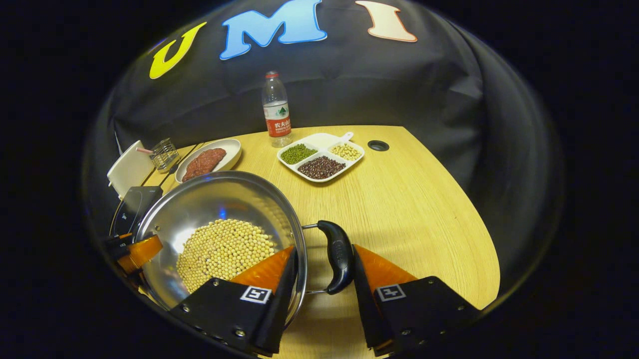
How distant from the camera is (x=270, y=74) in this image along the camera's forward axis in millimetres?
274

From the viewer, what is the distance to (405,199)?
0.785ft

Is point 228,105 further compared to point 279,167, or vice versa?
point 228,105

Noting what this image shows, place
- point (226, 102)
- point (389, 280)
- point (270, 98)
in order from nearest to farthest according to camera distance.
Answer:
point (389, 280) < point (270, 98) < point (226, 102)

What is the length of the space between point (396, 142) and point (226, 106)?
0.55 meters

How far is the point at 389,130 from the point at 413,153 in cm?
14.9

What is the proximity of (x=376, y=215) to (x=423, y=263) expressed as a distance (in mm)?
109

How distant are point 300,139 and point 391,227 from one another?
304mm

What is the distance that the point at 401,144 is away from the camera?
1.221 feet

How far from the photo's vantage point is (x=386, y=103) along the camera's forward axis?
412 millimetres

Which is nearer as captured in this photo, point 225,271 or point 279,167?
point 225,271

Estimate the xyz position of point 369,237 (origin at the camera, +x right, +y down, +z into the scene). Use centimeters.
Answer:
(6.6, 8.2, 19.7)

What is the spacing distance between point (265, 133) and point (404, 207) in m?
0.47

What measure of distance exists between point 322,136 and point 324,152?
83 mm

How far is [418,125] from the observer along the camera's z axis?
440mm

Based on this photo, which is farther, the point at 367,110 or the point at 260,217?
the point at 367,110

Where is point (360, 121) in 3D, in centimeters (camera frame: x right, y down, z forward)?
(12.9, -22.5, 46.6)

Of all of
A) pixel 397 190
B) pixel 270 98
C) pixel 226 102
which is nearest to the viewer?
pixel 397 190

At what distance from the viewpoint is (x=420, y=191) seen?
0.25 meters

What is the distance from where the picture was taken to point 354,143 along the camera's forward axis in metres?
0.35

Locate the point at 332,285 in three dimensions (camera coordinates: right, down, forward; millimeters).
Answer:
(10, 89, 100)

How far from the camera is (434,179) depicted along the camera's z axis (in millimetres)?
268

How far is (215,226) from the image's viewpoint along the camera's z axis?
0.21 m
